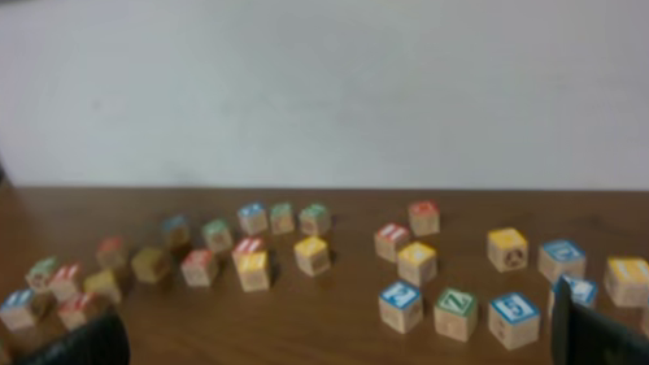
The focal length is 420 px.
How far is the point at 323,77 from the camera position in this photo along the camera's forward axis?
23.79 inches

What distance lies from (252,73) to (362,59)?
172 mm

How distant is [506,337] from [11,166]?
3.431 feet

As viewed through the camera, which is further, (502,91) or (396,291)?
(502,91)

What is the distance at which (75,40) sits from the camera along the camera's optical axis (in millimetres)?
720

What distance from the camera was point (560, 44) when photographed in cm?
48.8

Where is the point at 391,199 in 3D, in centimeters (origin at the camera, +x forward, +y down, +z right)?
(61.8, 2.5, 9.9)

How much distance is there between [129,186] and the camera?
0.843m

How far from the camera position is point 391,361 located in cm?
36.3

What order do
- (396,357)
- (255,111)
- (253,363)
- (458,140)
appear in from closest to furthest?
(396,357) < (253,363) < (458,140) < (255,111)

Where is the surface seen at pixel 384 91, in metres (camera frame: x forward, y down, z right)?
(0.584, -0.125, 0.084)

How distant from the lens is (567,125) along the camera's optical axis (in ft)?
1.724

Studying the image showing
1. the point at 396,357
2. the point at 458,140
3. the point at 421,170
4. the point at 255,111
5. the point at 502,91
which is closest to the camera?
the point at 396,357

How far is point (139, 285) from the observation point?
53.9 centimetres

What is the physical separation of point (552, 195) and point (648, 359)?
0.550 metres

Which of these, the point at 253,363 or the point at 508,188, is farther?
the point at 508,188

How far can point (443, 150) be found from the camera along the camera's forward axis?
0.595 meters

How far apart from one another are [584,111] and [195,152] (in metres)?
0.596

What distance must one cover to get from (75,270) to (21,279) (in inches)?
5.73

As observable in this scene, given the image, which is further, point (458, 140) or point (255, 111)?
point (255, 111)

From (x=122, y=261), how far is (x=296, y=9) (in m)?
0.415

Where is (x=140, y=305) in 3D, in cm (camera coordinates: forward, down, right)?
(49.9, 14.7, -21.8)

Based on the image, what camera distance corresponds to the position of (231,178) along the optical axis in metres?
0.746
